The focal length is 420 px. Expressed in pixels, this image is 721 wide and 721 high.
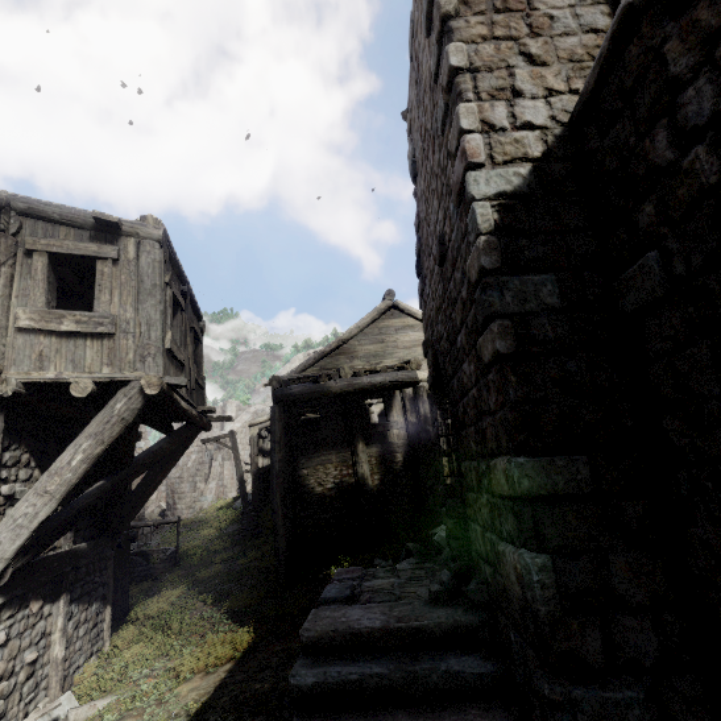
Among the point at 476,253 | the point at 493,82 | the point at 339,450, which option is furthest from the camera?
the point at 339,450

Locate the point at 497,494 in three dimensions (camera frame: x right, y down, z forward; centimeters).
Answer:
(137, 135, 418)

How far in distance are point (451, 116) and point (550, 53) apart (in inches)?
47.7

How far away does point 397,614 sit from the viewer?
539 cm

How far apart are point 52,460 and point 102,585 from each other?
143 inches

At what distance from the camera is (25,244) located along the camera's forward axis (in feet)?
22.5

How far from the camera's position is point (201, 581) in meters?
13.6

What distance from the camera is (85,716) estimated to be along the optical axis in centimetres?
681

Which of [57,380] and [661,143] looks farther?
[57,380]

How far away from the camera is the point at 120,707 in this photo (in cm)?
693

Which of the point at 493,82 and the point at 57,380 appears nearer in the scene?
the point at 493,82

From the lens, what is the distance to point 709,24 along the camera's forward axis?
101 inches

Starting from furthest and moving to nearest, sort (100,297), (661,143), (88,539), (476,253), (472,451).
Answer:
(88,539) > (100,297) > (472,451) > (476,253) > (661,143)

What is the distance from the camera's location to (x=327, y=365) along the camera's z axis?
15672 millimetres

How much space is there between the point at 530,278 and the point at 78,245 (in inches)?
275

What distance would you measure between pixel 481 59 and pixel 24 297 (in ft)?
23.9

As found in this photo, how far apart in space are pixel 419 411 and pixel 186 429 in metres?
6.70

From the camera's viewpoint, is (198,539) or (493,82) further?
(198,539)

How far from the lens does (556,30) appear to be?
15.6 feet

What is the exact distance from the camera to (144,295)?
703 centimetres

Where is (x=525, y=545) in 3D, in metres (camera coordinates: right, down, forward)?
(1.40, 1.57, 3.54)

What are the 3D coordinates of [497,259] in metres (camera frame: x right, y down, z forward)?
(1.32, -0.97, 4.00)

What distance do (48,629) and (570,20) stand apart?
11755 millimetres
